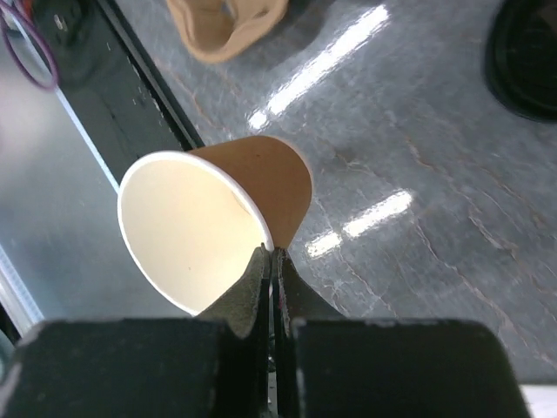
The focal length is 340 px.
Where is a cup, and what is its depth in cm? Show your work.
Location: (197, 208)
Edges: (135, 262), (288, 145)
Span in the image = sqrt((288 - 135)^2 + (262 - 145)^2) = 193 px
True span ≈ 10.4 cm
Depth = focal length * true span / span in the image = 340 * 10.4 / 193 = 18.3 cm
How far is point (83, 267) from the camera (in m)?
0.51
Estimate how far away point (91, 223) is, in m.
0.47
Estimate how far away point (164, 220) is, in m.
0.18
